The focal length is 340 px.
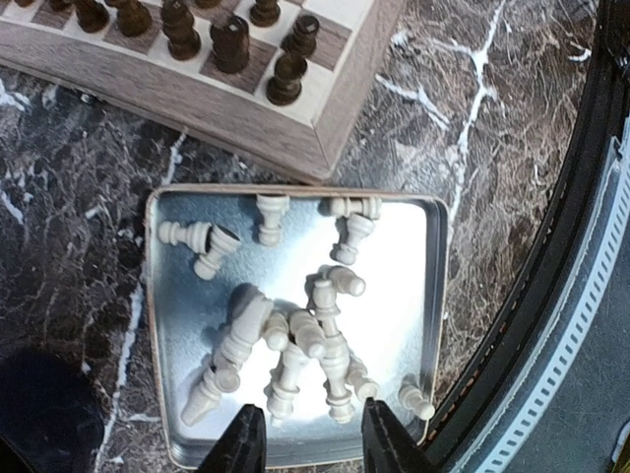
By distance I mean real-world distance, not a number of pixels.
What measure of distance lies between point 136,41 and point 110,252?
0.115 metres

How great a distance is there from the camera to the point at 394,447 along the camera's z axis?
6.5 cm

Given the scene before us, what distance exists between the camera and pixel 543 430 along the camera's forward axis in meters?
0.231

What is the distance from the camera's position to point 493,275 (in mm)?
210

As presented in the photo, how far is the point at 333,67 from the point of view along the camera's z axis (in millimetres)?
158

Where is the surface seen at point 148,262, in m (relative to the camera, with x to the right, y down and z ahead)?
(-0.084, 0.013, 0.166)

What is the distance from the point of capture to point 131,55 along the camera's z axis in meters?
0.139

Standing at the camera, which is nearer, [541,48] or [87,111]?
[87,111]

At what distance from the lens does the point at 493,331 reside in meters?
0.213

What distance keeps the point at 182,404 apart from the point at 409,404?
140 mm

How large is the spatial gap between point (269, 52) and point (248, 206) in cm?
8.1

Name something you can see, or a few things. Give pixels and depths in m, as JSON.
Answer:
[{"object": "grey metal tray", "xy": [187, 296], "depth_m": 0.174}, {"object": "wooden board", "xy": [198, 108], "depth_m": 0.148}]

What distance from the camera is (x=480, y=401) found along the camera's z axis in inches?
8.50

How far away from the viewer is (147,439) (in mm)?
173

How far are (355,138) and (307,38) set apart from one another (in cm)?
6.8

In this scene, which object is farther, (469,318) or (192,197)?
(469,318)

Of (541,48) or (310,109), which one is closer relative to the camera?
(310,109)

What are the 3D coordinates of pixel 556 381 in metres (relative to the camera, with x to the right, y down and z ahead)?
(0.228, 0.131, 0.230)
